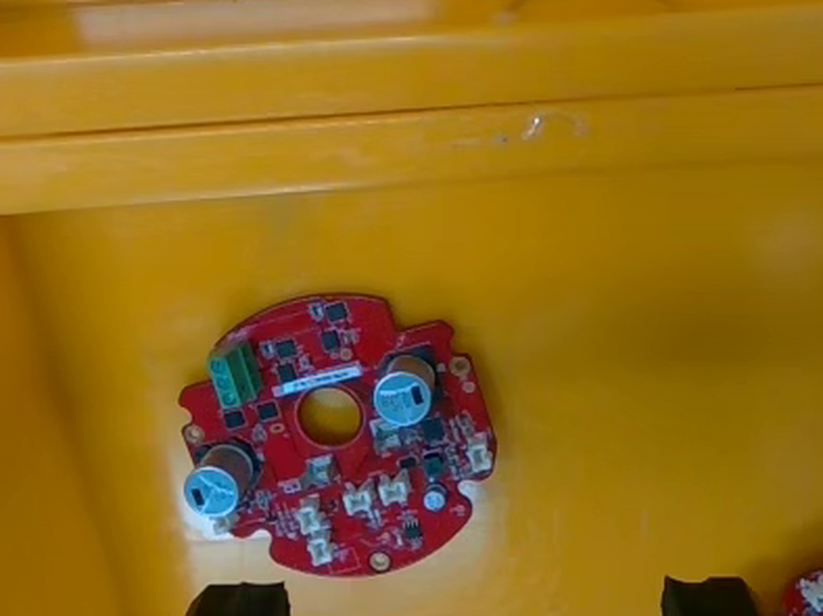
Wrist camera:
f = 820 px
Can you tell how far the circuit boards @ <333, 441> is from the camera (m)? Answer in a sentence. The circuit boards @ <333, 441> has a depth from the camera of 0.252m.
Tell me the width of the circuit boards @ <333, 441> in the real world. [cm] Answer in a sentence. The circuit boards @ <333, 441> measures 9.3cm across.
